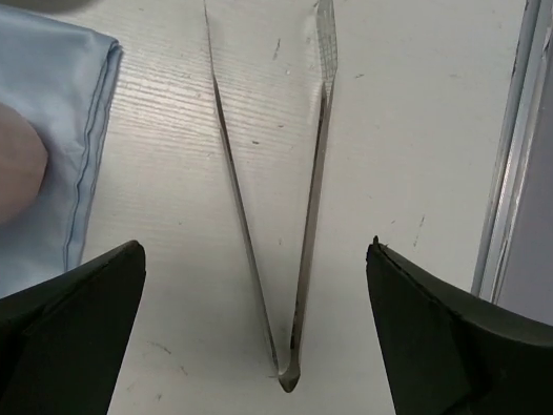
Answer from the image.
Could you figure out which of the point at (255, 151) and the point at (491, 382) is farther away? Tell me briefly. The point at (255, 151) is further away.
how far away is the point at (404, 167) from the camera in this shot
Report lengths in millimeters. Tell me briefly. I'd say 315 mm.
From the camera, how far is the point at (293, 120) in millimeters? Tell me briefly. Its depth is about 298 mm.
